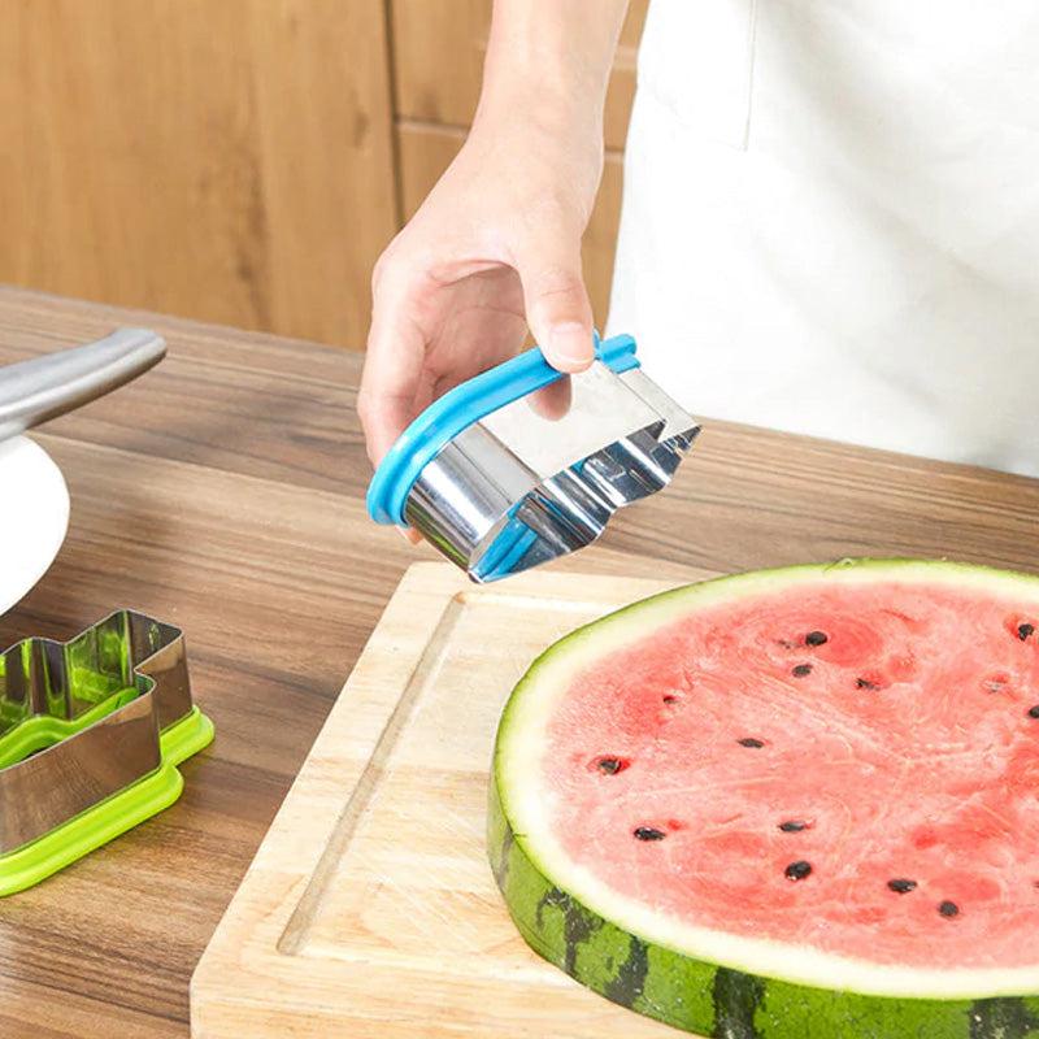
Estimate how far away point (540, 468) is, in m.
0.786
